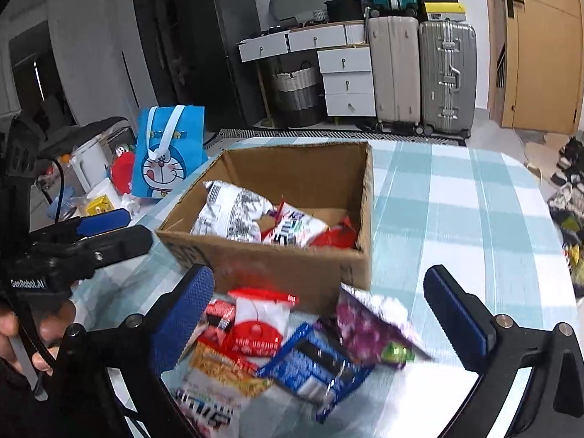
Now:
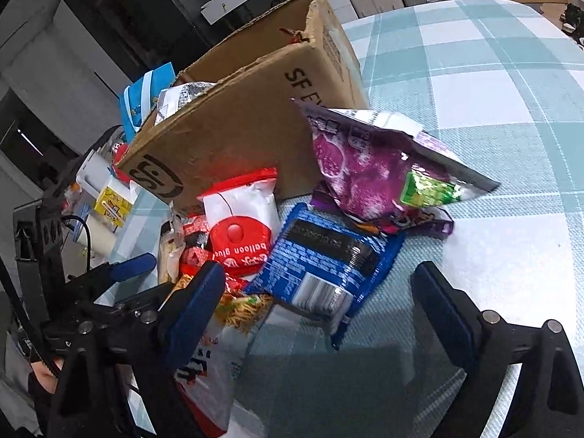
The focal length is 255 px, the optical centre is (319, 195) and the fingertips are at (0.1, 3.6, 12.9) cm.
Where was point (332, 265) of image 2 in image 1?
[328, 376]
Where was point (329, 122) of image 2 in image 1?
[354, 300]
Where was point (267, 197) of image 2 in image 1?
[286, 313]
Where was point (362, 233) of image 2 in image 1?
[350, 360]
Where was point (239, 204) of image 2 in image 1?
[266, 315]
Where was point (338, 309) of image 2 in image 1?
[326, 401]
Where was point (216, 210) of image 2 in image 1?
[246, 313]
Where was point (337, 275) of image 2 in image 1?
[330, 382]
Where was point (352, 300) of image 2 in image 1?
[334, 397]
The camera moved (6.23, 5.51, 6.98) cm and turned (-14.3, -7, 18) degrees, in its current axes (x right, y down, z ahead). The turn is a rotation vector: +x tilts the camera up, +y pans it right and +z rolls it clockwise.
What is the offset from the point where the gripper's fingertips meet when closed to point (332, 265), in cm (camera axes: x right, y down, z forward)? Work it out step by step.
Match in image 1: (328, 376)
Lens distortion: too large to triangulate
Depth ≈ 12.8 cm
Right of the camera = (x - centre x) × depth / focal length = (332 - 319) × 12.8 / 255 = 0.7 cm
Down from the camera = (y - centre y) × depth / focal length = (265 - 195) × 12.8 / 255 = 3.5 cm
Offset = (right, down, depth) - fingertips = (0.7, 3.5, 12.8) - (0.1, 3.6, 12.9) = (0.6, -0.1, -0.1) cm
Between the fingers? yes
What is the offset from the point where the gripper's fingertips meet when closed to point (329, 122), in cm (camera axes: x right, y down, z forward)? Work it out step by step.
Match in image 1: (354, 300)
Lens distortion: too large to triangulate
Depth ≈ 12.5 cm
Right of the camera = (x - centre x) × depth / focal length = (329 - 319) × 12.5 / 255 = 0.5 cm
Down from the camera = (y - centre y) × depth / focal length = (122 - 195) × 12.5 / 255 = -3.6 cm
Offset = (right, down, depth) - fingertips = (0.5, -3.6, 12.5) - (0.1, 3.6, 12.9) = (0.4, -7.2, -0.4) cm
Between the fingers? no
